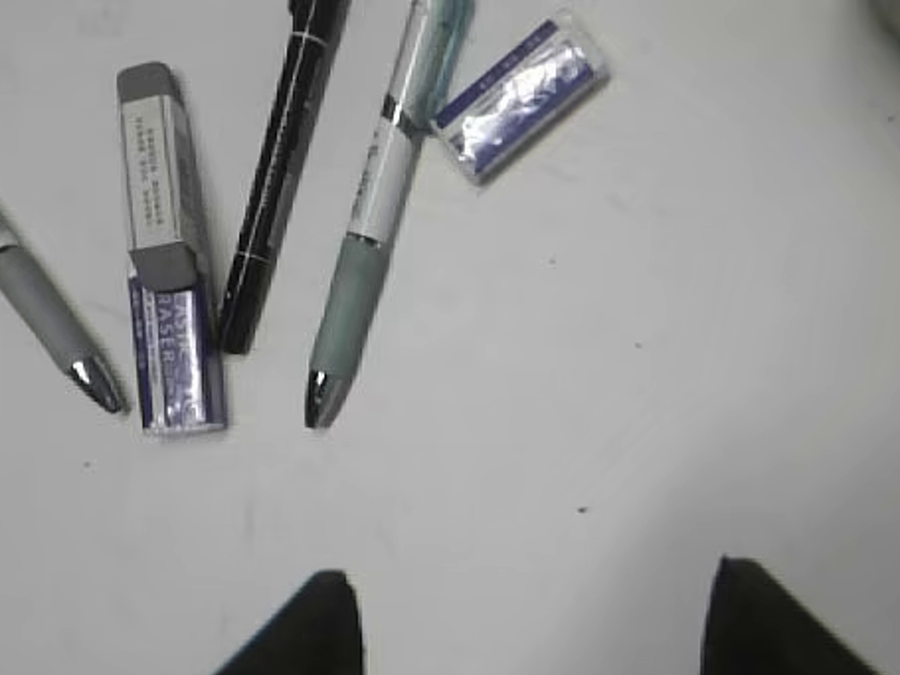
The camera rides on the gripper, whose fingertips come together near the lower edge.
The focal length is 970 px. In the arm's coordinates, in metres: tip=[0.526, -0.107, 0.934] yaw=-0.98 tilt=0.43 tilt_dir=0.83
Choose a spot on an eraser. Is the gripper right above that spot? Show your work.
Eraser: pixel (554, 68)
Where the gripper would land: (582, 523)
Error right in the picture ~ -0.007 m
Error up in the picture ~ 0.124 m
Picture right, in the arm's axes = (cos(yaw), sin(yaw)) = (cos(-0.98), sin(-0.98)) = (0.557, -0.830)
Picture up, in the arm's axes = (-sin(yaw), cos(yaw)) = (0.830, 0.557)
Move = error right * picture right + error up * picture up = -0.007 * (0.557, -0.830) + 0.124 * (0.830, 0.557) = (0.099, 0.075) m
Goal = tip + move = (0.526, -0.107) + (0.099, 0.075) = (0.625, -0.032) m
Distance to move = sqrt(0.099**2 + 0.075**2) = 0.124 m
Lined up (within 0.02 m)? 0.124 >= 0.02, so no
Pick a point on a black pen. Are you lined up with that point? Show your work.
Black pen: pixel (287, 163)
Where the gripper would land: (582, 523)
Error right in the picture ~ -0.082 m
Error up in the picture ~ 0.099 m
Picture right, in the arm's axes = (cos(yaw), sin(yaw)) = (cos(-0.98), sin(-0.98)) = (0.557, -0.830)
Picture up, in the arm's axes = (-sin(yaw), cos(yaw)) = (0.830, 0.557)
Move = error right * picture right + error up * picture up = -0.082 * (0.557, -0.830) + 0.099 * (0.830, 0.557) = (0.036, 0.123) m
Goal = tip + move = (0.526, -0.107) + (0.036, 0.123) = (0.562, 0.016) m
Distance to move = sqrt(0.036**2 + 0.123**2) = 0.128 m
Lined up (within 0.02 m)? 0.128 >= 0.02, so no
